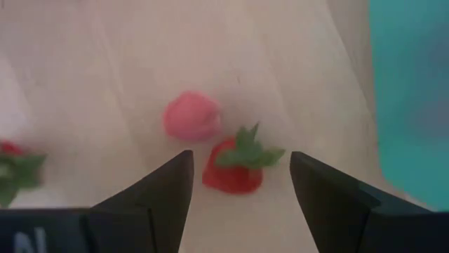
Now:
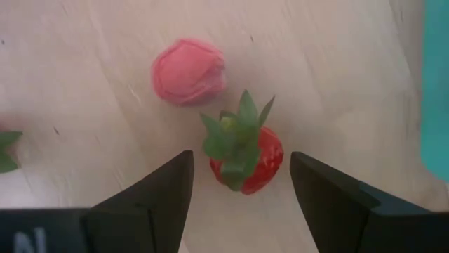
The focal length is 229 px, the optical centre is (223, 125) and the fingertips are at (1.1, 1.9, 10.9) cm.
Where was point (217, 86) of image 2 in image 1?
[214, 126]
